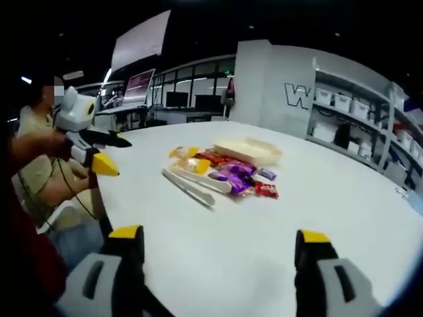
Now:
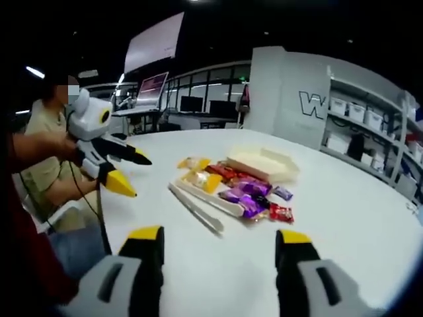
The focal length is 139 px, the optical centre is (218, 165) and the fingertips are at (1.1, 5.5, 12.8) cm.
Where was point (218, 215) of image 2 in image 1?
[209, 192]
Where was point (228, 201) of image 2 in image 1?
[217, 180]
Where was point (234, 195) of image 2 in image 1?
[222, 175]
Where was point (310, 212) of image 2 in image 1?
[294, 190]
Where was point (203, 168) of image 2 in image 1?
[192, 155]
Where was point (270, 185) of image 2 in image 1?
[255, 167]
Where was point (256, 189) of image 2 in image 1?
[242, 170]
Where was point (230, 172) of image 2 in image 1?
[218, 158]
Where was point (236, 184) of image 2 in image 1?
[224, 167]
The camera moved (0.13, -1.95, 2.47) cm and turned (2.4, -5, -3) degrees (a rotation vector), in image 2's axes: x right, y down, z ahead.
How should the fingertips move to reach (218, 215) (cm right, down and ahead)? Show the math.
In image 1: (209, 192)
Lens distortion: too large to triangulate
Depth by eye ≈ 19.3 cm
Right of the camera ≈ 0.1 cm
Down from the camera ≈ 7.2 cm
Offset = (right, down, depth) - fingertips = (0.1, 7.2, 19.3) - (1.1, 5.5, 12.8) = (-1.0, 1.7, 6.5) cm
Between the fingers? no
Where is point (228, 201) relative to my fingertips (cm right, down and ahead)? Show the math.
In image 1: (217, 180)
Lens distortion: too large to triangulate
Depth by eye ≈ 19.7 cm
Right of the camera = (x - centre x) · depth / focal length = (228 - 218) · 19.7 / 139 = 1.4 cm
Down from the camera = (y - centre y) · depth / focal length = (201 - 165) · 19.7 / 139 = 5.1 cm
Offset = (right, down, depth) - fingertips = (1.4, 5.1, 19.7) - (1.1, 5.5, 12.8) = (0.3, -0.4, 6.9) cm
Between the fingers? no
